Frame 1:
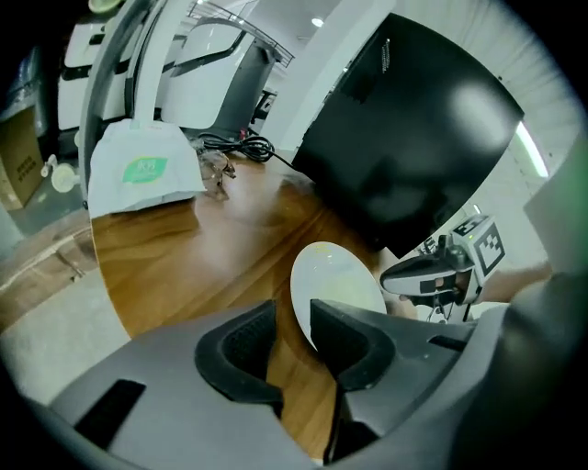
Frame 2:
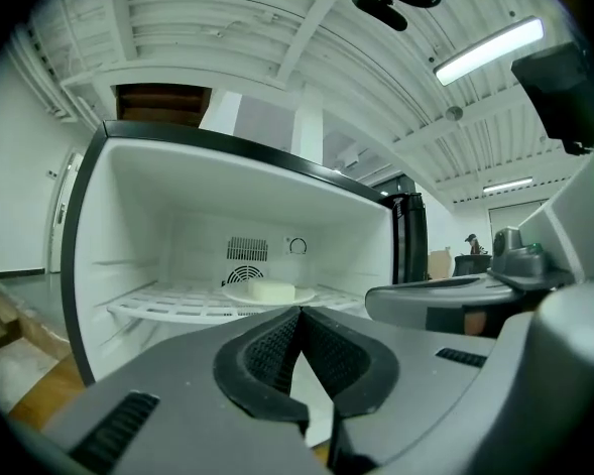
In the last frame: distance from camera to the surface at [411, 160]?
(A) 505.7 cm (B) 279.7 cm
(B) 279.7 cm

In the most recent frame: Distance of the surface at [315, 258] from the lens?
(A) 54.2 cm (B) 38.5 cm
(B) 38.5 cm

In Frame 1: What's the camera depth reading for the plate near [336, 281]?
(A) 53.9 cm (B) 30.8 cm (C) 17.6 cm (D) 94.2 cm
(C) 17.6 cm

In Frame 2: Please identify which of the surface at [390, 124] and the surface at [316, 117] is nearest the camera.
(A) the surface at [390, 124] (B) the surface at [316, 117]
(B) the surface at [316, 117]

